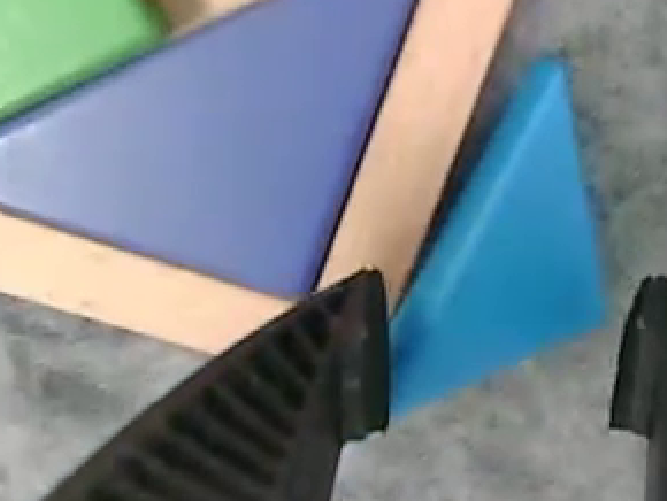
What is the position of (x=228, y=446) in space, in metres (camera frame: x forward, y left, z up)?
(0.099, 0.009, -0.018)

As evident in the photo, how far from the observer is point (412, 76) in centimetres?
11.8

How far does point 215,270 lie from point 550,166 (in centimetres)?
4.2

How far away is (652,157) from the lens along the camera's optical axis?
12.7cm

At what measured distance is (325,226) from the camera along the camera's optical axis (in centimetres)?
12.5

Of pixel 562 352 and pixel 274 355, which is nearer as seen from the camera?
pixel 274 355

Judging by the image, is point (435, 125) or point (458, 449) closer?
point (435, 125)

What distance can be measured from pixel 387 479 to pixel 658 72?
66 mm

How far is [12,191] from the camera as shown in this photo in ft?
0.411

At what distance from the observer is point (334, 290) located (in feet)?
0.378

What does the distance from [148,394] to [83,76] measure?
0.045m

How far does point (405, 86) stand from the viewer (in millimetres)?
118

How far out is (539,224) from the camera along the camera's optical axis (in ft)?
0.402

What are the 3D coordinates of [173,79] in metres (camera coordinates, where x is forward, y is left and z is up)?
(0.120, 0.018, 0.020)

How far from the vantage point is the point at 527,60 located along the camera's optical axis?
12.4 cm

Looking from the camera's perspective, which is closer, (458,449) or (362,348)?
(362,348)

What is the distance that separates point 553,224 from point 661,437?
33mm
